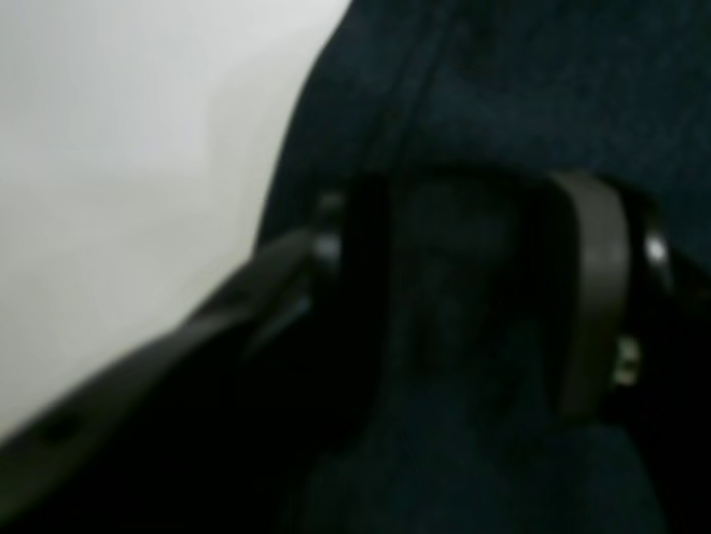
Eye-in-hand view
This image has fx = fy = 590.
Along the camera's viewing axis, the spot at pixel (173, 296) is 5 inches out.
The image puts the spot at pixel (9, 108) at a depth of 5 inches.
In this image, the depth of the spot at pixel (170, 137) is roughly 5 inches.
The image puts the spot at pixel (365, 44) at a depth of 4 inches.
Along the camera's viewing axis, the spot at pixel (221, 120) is 4 inches out.
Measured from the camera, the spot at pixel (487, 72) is 4 inches away.
